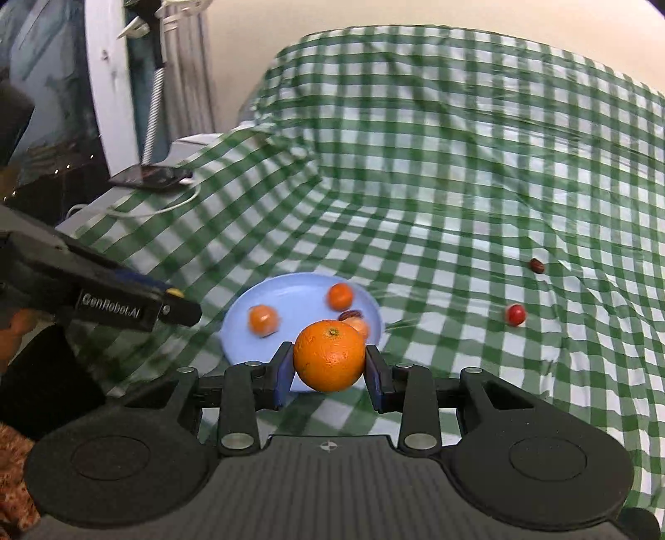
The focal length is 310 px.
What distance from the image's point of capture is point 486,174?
568 mm

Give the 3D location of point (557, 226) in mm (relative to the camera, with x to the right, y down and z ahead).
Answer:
(469, -104, 510)

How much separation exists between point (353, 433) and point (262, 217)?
417mm

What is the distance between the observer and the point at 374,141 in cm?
63.8

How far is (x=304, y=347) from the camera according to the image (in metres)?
0.131

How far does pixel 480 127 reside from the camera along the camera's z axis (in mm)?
543

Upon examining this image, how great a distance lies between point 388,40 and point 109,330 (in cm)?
76.0

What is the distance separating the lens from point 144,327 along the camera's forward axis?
13.2 centimetres

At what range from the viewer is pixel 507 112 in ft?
1.673

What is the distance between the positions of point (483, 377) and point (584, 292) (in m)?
0.510

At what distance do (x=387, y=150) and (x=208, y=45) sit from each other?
82.7 cm

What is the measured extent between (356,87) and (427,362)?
602 mm

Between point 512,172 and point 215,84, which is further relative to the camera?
point 215,84

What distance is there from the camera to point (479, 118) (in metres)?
0.538

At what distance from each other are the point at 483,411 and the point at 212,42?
126.9cm

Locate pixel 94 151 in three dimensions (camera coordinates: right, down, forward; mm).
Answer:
(-1271, -676, 1205)

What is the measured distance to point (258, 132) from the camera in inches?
22.47

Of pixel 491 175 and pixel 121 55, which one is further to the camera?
pixel 121 55

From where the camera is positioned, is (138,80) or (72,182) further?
(72,182)

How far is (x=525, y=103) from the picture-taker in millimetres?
485

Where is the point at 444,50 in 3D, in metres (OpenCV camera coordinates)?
(0.248, -0.495, 0.508)

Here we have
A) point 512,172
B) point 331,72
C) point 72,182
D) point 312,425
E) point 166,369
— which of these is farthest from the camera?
point 72,182

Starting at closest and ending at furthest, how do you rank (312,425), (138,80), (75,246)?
(75,246)
(312,425)
(138,80)
